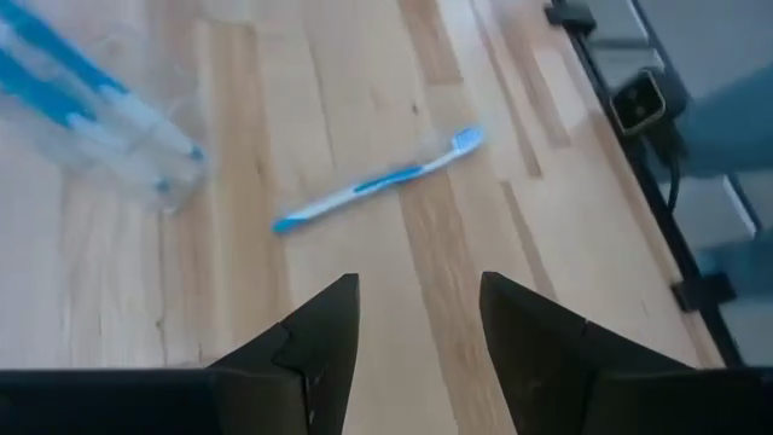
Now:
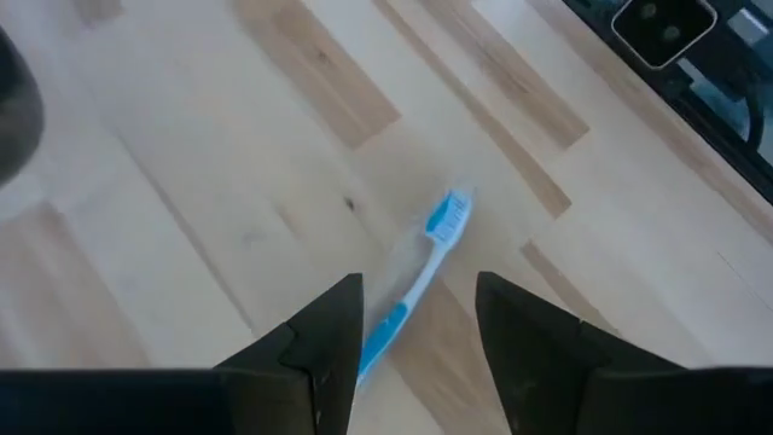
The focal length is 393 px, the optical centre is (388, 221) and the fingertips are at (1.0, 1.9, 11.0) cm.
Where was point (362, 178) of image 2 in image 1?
[427, 99]
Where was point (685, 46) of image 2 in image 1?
[644, 119]
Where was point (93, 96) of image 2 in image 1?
out of view
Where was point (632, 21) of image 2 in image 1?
[622, 99]
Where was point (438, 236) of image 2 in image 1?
[458, 144]
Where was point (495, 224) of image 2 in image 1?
[491, 159]
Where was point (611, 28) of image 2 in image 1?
[610, 101]
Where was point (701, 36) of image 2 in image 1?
[654, 116]
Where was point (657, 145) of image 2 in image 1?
[610, 175]
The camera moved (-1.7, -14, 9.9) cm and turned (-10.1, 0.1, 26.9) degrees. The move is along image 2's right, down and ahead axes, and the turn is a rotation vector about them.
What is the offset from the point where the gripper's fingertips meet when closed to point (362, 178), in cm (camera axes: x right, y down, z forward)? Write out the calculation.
Same point in image 1: (427, 99)
Lens distortion: small
Without the rotation = (427, 99) rotated by (10.1, -0.1, -26.9) degrees = (348, 15)
Parallax in y = 15 - 178 = -163 px
Pixels from centre = 15 - 221 = -206 px
Depth = (focal length * move down - pixels from centre * move ahead) / parallax = (393 * (-14) - (-206) * 9.9) / (-163) = (-5502 - (-2039.4)) / (-163) = -3462.6 / (-163) = 21.2 cm
Right of the camera = (x - centre x) * depth / focal length = (362 - 388) * 21.2 / 393 = -1.4 cm
Down from the camera = (y - centre y) * depth / focal length = (178 - 221) * 21.2 / 393 = -2.3 cm
From the fingertips = (right, down, depth) - fingertips = (-1.4, -2.3, 21.2) - (1.0, 1.9, 11.0) = (-2.4, -4.2, 10.2) cm
Is that point where the fingertips would close? no
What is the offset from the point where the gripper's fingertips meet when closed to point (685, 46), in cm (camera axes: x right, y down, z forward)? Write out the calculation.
Same point in image 1: (644, 119)
Lens distortion: small
Without the rotation = (644, 119) rotated by (10.1, -0.1, -26.9) degrees = (569, -75)
Parallax in y = -75 - 46 = -121 px
Pixels from centre = -75 - 221 = -296 px
Depth = (focal length * move down - pixels from centre * move ahead) / parallax = (393 * (-14) - (-296) * 9.9) / (-121) = (-5502 - (-2930.4)) / (-121) = -2571.6 / (-121) = 21.3 cm
Right of the camera ≈ 16.3 cm
Down from the camera ≈ -9.6 cm
From the fingertips = (right, down, depth) - fingertips = (16.3, -9.6, 21.3) - (1.0, 1.9, 11.0) = (15.3, -11.5, 10.3) cm
Is that point where the fingertips would close? no
